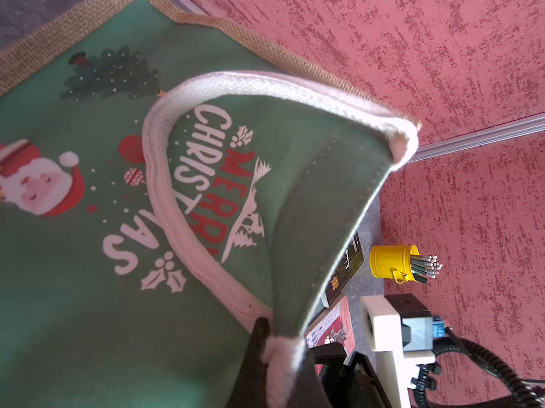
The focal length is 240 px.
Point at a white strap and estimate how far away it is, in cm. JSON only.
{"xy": [215, 85], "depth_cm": 14.1}
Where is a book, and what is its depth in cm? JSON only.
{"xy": [353, 255], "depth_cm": 64.7}
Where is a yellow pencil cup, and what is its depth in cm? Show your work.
Position in the image: (389, 258)
Edges: (369, 264), (410, 264)
Size in the image = 410 - 369 = 41 px
Physical size ≈ 11.1 cm
Depth = focal length * physical size / size in the image = 240 * 11.1 / 41 = 65.0 cm
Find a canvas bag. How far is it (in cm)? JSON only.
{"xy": [103, 295], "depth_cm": 11.2}
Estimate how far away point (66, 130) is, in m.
0.143
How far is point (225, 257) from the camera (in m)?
0.123
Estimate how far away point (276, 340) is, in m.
0.074
